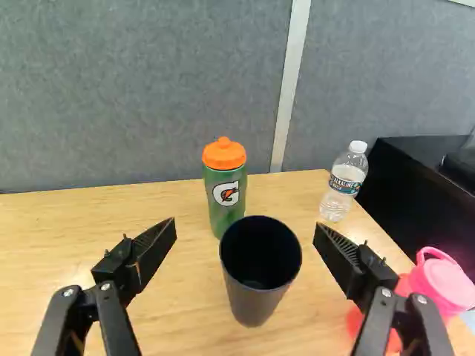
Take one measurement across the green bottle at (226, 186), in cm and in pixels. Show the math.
Actual span ≈ 7.0 cm
Endpoints: (205, 188), (245, 186)
Span in the image = √((245 - 205)² + (188 - 186)²) = 40 px
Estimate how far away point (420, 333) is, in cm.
8.4
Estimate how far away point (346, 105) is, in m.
0.52
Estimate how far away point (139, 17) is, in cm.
34.0
